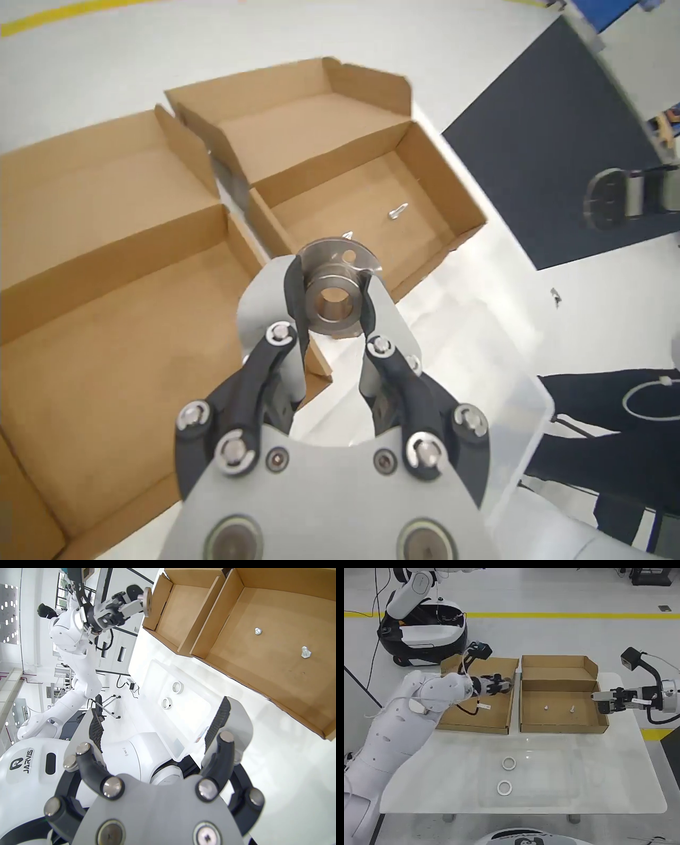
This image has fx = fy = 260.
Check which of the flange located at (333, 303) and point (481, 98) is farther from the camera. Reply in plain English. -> Between the flange located at (333, 303) and point (481, 98), the greater distance from the camera belongs to point (481, 98).
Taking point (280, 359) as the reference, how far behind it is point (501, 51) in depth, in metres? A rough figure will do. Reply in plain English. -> The depth of point (501, 51) minus the depth of point (280, 359) comes out to 2.4 metres.
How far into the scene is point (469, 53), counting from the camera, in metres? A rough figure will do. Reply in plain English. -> Relative to the camera, point (469, 53) sits at a depth of 2.2 metres.
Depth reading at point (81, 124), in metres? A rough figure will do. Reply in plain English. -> The camera is separated from point (81, 124) by 0.9 metres.
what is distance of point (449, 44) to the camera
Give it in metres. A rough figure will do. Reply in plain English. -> The z-distance from the camera to point (449, 44) is 2.1 metres.
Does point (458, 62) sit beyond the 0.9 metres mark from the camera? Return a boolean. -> True
